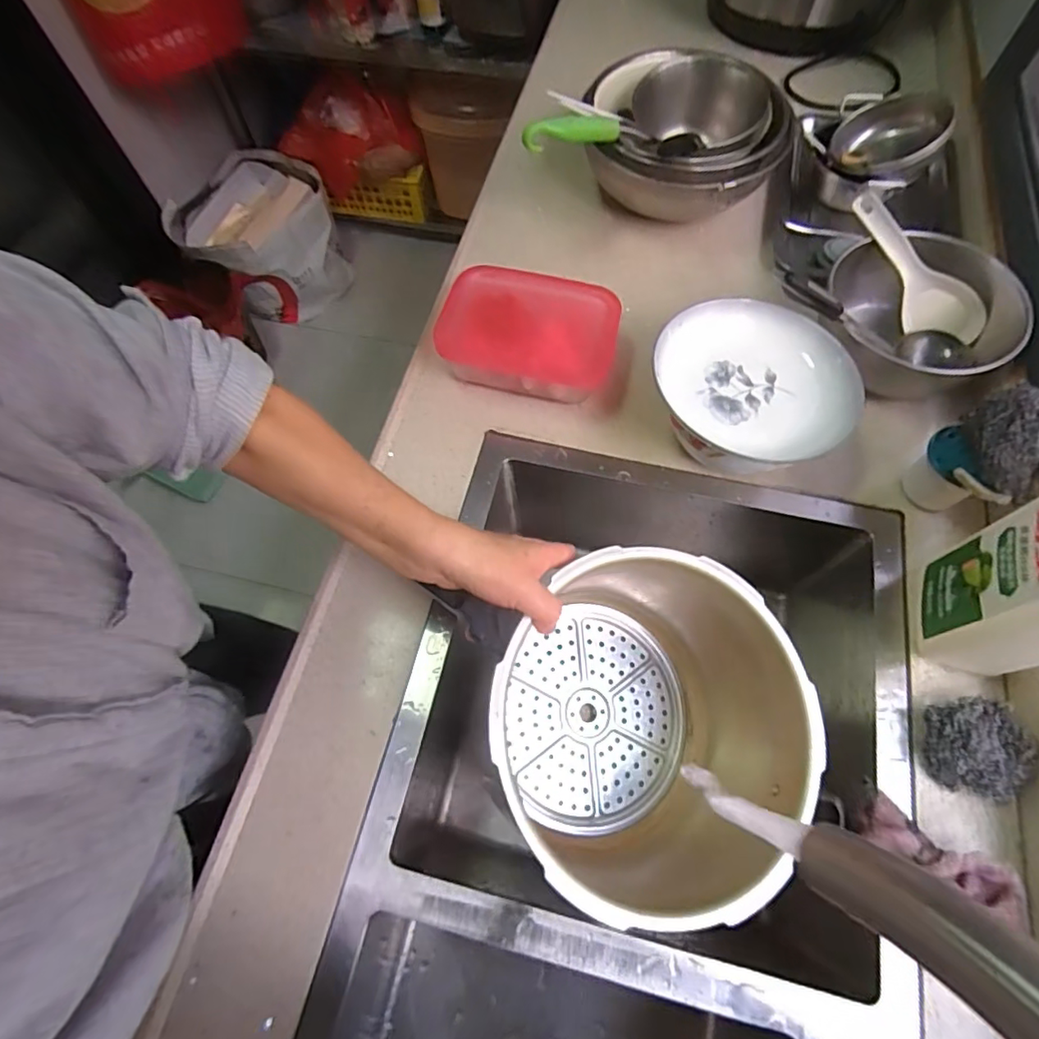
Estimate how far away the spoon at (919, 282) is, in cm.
58.8
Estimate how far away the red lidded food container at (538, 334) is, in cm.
58.4
